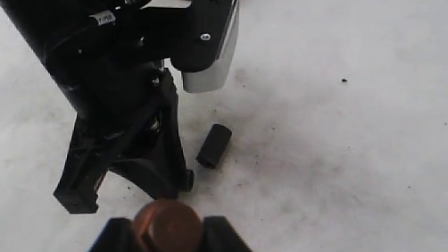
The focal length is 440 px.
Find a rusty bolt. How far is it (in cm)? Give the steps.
Location: (166, 231)
Edge pixels: (133, 239), (202, 239)
Size in pixels = 202 − 133 = 69 px
Real size ≈ 1.7 cm
Depth = focal length × real size ÷ size in pixels = 440 × 1.7 ÷ 69 = 10.8 cm
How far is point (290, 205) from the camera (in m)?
0.34
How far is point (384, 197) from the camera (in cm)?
32.3
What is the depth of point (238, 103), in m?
0.39
